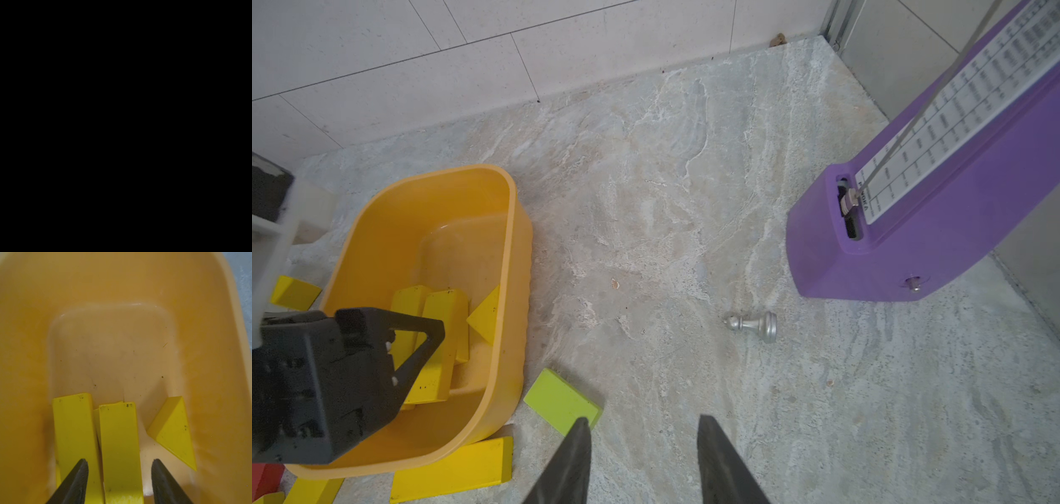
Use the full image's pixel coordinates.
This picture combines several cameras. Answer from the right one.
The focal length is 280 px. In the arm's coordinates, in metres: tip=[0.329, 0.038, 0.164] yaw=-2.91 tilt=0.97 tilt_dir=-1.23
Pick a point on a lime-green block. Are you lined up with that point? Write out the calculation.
Lime-green block: at (561, 400)
Going straight down, the gripper lands at: (672, 430)
Offset right in the image ≈ -0.090 m
Offset up in the image ≈ 0.019 m
Image right, in the arm's axes = (cos(yaw), sin(yaw)) = (cos(-2.91), sin(-2.91)) = (-0.973, -0.230)
Image up, in the arm's axes = (-sin(yaw), cos(yaw)) = (0.230, -0.973)
Move = offset right × image right + offset up × image up = -0.090 × (-0.973, -0.230) + 0.019 × (0.230, -0.973) = (0.092, 0.002) m
Goal = tip + move = (0.329, 0.038) + (0.092, 0.002) = (0.421, 0.040) m
Distance to move = √(0.092² + 0.002²) = 0.092 m
Lined up (within 0.02 m)? 0.092 ≥ 0.02, so no
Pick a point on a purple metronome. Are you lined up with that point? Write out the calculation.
Purple metronome: at (907, 218)
Going straight down, the gripper lands at: (672, 430)
Offset right in the image ≈ 0.153 m
Offset up in the image ≈ 0.108 m
Image right, in the arm's axes = (cos(yaw), sin(yaw)) = (cos(-2.91), sin(-2.91)) = (-0.973, -0.230)
Image up, in the arm's axes = (-sin(yaw), cos(yaw)) = (0.230, -0.973)
Move = offset right × image right + offset up × image up = 0.153 × (-0.973, -0.230) + 0.108 × (0.230, -0.973) = (-0.124, -0.140) m
Goal = tip + move = (0.329, 0.038) + (-0.124, -0.140) = (0.205, -0.102) m
Distance to move = √((-0.124)² + (-0.140)²) = 0.187 m
Lined up (within 0.02 m)? 0.187 ≥ 0.02, so no
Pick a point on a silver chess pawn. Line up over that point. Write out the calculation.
Silver chess pawn: at (753, 324)
Going straight down, the gripper lands at: (672, 430)
Offset right in the image ≈ 0.072 m
Offset up in the image ≈ 0.074 m
Image right, in the arm's axes = (cos(yaw), sin(yaw)) = (cos(-2.91), sin(-2.91)) = (-0.973, -0.230)
Image up, in the arm's axes = (-sin(yaw), cos(yaw)) = (0.230, -0.973)
Move = offset right × image right + offset up × image up = 0.072 × (-0.973, -0.230) + 0.074 × (0.230, -0.973) = (-0.053, -0.089) m
Goal = tip + move = (0.329, 0.038) + (-0.053, -0.089) = (0.276, -0.051) m
Distance to move = √((-0.053)² + (-0.089)²) = 0.104 m
Lined up before the move (within 0.02 m)? 0.104 ≥ 0.02, so no
